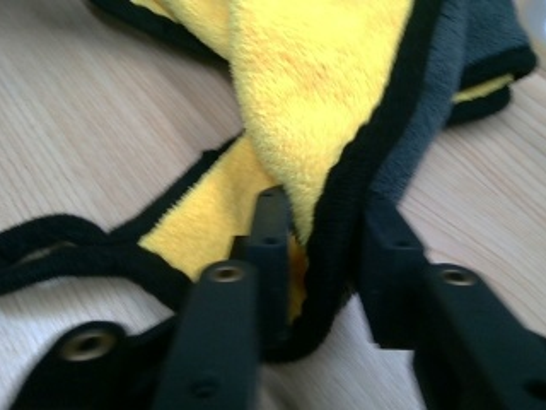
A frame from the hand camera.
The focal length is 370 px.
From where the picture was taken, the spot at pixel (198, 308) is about six centimetres away.
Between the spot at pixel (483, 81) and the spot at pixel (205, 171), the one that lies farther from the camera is the spot at pixel (483, 81).
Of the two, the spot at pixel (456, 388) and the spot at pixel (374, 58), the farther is the spot at pixel (374, 58).
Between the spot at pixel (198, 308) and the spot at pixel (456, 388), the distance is four centimetres.
